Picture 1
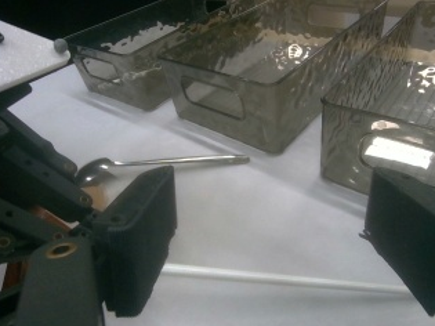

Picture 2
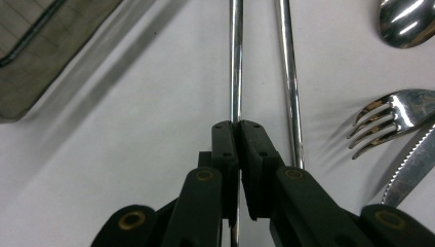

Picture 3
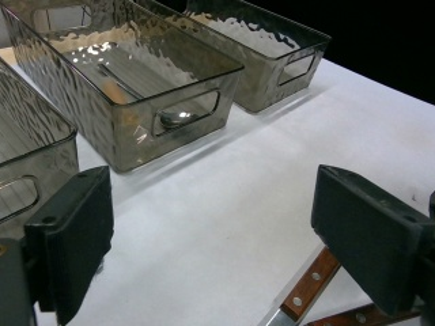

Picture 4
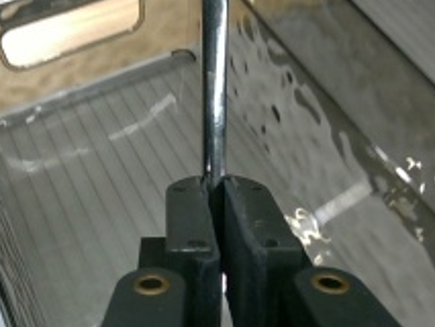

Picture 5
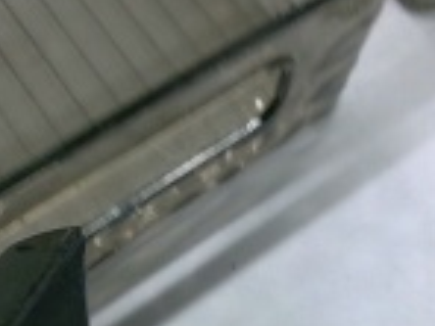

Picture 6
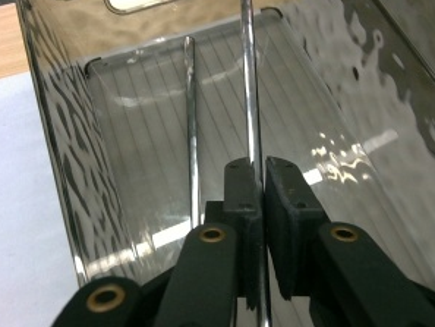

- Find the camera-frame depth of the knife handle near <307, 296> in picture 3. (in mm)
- 211 mm
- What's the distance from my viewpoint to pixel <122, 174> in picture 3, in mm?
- 268 mm
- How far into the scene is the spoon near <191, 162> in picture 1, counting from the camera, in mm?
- 302 mm
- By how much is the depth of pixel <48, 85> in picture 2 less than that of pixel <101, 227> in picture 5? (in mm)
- 41 mm
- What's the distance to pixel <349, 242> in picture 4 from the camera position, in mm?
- 225 mm
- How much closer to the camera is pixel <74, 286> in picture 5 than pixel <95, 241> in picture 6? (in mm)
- 32 mm
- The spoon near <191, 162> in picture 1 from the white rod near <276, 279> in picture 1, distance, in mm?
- 147 mm
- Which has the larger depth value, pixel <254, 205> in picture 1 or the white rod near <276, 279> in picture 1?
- pixel <254, 205> in picture 1
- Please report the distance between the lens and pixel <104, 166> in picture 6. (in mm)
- 184 mm
